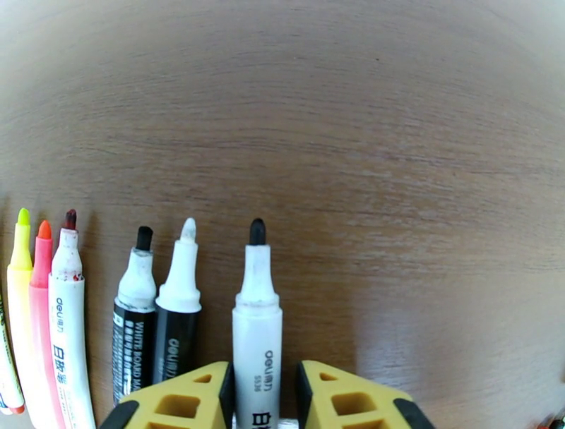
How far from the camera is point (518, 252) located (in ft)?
0.280

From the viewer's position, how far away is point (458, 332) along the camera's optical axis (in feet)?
0.287

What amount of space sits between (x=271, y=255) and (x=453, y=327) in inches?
2.86

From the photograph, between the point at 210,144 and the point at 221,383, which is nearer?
the point at 221,383

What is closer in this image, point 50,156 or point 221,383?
point 221,383

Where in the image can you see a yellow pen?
(20, 295)

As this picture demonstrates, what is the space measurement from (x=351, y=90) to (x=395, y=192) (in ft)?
0.123

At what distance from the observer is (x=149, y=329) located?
8.3cm

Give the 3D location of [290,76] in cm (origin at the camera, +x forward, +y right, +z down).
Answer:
(9.2, 0.7, -5.0)

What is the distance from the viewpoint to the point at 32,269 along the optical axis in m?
0.096

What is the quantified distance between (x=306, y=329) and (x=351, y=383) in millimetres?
25

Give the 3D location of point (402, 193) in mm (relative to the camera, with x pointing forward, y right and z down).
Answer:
(90, 43, -10)

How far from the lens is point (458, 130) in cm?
8.8

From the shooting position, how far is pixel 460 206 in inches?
3.46

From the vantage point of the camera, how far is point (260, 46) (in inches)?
3.67

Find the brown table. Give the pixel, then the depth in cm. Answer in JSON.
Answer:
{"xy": [395, 142], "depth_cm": 9.0}

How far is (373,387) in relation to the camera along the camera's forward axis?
6.9 centimetres
